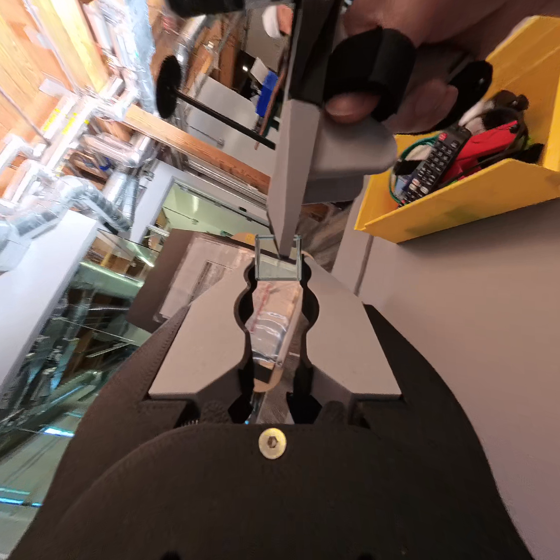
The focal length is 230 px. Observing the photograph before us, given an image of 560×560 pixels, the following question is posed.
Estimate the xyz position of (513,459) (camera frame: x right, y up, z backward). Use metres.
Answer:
(0.229, -0.176, -0.230)

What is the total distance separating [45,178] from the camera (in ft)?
7.196

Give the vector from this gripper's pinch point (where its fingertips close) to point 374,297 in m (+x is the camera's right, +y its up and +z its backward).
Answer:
(0.211, -0.052, -0.369)

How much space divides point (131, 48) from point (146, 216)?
6.859 ft

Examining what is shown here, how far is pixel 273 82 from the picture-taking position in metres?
2.074

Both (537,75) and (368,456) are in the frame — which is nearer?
(368,456)

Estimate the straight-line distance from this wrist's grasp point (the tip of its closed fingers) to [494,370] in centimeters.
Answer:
30.1

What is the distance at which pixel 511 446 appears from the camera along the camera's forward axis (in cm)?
23.5

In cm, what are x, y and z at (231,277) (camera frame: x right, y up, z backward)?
(-2.3, 0.1, -11.2)

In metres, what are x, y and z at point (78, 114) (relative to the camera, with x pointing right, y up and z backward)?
(-1.977, 1.623, -2.300)

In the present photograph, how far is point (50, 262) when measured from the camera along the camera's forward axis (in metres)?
2.298

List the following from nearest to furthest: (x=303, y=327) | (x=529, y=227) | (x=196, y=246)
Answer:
(x=529, y=227) < (x=196, y=246) < (x=303, y=327)

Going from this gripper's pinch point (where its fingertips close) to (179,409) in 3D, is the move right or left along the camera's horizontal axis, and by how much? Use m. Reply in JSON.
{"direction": "left", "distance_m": 0.025}

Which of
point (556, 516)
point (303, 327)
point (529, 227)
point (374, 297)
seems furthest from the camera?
point (303, 327)

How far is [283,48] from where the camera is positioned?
4.984 metres

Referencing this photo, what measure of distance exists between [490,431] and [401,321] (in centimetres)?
19.4

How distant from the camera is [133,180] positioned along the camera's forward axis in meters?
3.353

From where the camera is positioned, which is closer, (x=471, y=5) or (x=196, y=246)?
(x=471, y=5)

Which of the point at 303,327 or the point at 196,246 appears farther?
the point at 303,327

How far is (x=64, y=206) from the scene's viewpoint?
7.415 feet

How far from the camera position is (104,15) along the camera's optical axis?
2094mm

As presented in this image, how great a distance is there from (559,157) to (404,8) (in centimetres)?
28.9

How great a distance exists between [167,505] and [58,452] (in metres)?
5.693

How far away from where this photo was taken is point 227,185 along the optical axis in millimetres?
4872

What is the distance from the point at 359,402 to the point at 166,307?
1.895 ft

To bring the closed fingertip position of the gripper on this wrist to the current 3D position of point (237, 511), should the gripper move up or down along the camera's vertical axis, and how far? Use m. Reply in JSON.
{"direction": "down", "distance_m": 0.055}

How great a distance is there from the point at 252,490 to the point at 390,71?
14.6cm
